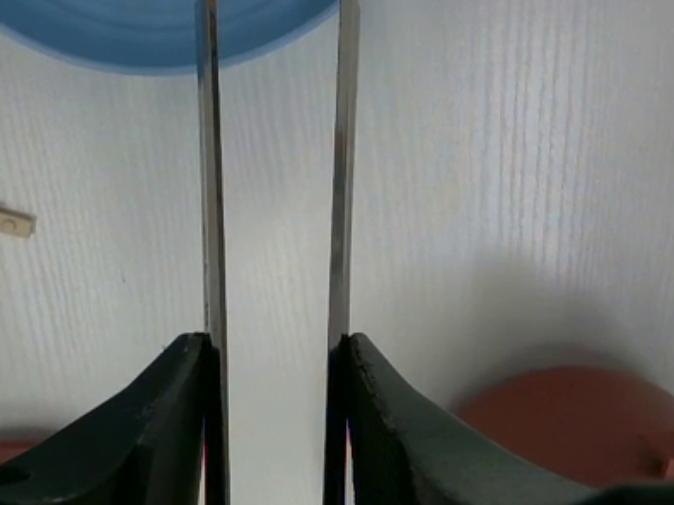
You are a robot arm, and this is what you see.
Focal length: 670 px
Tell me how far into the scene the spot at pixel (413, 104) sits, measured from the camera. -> Around 0.267 meters.
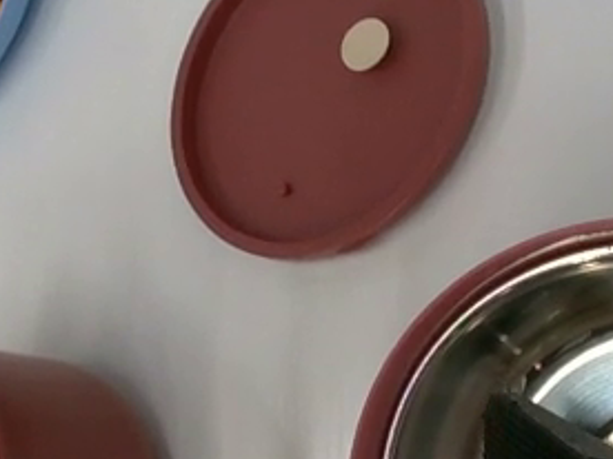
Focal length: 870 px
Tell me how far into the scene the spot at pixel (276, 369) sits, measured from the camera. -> Around 0.342 meters.
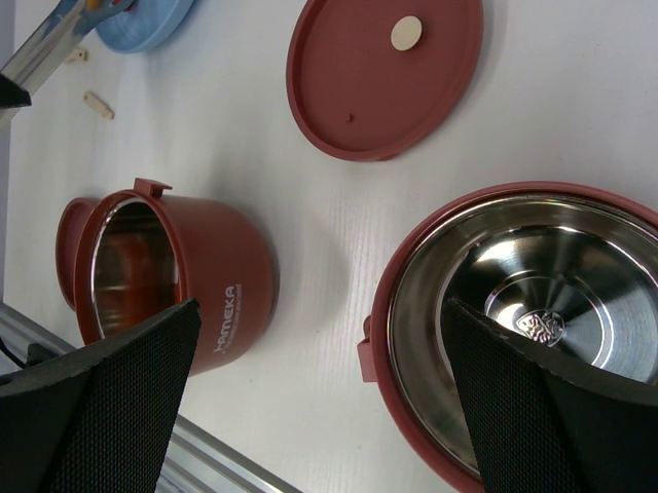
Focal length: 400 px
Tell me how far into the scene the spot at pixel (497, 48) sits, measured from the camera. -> Around 0.233 meters.
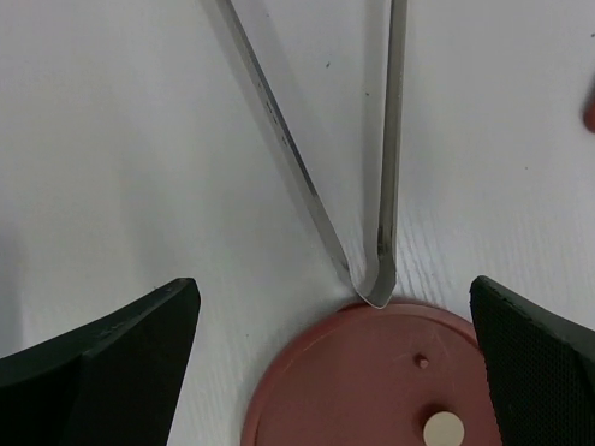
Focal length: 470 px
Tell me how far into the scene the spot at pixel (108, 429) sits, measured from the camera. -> Around 0.095 meters.
